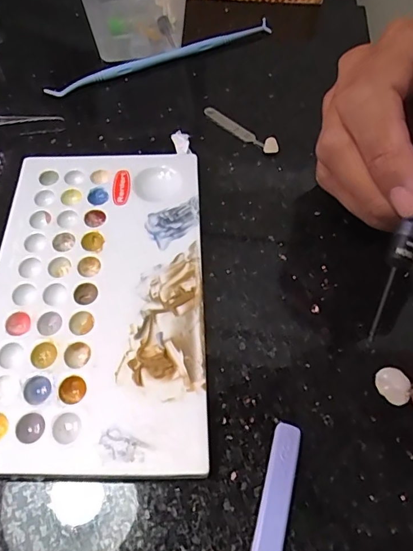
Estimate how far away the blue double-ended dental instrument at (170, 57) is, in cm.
30.5
